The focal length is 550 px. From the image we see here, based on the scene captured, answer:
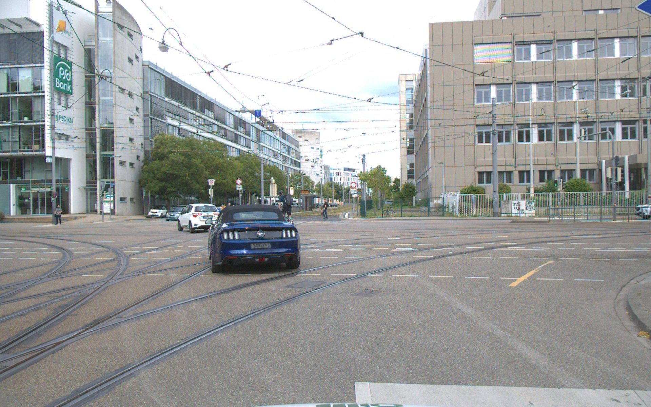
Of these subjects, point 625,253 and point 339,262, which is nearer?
point 339,262

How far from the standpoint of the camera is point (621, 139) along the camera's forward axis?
2506 inches

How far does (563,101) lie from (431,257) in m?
58.0

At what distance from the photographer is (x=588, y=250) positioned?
1516 centimetres

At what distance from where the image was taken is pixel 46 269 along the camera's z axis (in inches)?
497

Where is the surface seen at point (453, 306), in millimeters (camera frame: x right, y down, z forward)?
(1733, 1433, 7745)

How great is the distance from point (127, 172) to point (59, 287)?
206 feet

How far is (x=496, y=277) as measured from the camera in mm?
10400

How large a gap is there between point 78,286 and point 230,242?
9.18 feet

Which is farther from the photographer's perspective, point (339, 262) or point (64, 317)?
point (339, 262)

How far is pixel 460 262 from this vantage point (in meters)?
12.5

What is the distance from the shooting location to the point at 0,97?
63.5m

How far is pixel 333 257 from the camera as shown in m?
14.0

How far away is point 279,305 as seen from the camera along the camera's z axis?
7.77 metres

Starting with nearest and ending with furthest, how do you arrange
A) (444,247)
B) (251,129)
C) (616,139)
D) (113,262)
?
1. (113,262)
2. (444,247)
3. (251,129)
4. (616,139)

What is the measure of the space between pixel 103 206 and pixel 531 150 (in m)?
51.4

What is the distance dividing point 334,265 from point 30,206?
66208 millimetres

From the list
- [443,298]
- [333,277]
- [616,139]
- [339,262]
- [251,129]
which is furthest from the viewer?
[616,139]

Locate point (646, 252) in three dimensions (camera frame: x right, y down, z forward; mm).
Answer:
(8391, 1323, 14534)

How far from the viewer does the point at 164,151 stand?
71609mm

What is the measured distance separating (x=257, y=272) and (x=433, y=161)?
56.8m

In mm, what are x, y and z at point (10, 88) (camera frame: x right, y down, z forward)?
(-39934, -13247, 68170)

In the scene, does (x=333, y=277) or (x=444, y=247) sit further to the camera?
(x=444, y=247)
